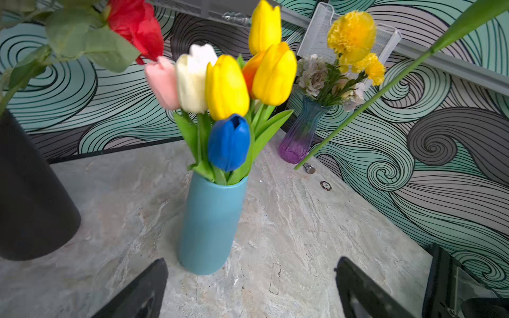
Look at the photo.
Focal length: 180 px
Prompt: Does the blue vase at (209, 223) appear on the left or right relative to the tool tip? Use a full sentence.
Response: To bring the tool in line with the blue vase at (209, 223), nudge it left.

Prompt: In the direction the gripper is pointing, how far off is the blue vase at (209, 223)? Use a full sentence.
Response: Only counting the approach direction, the blue vase at (209, 223) is forward of the fingertip plane by 0.124 meters.

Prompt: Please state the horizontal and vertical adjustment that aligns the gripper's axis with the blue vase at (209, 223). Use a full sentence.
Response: To line the gripper up with the blue vase at (209, 223) in its own frame, it should move 0.058 meters left and 0.095 meters down.

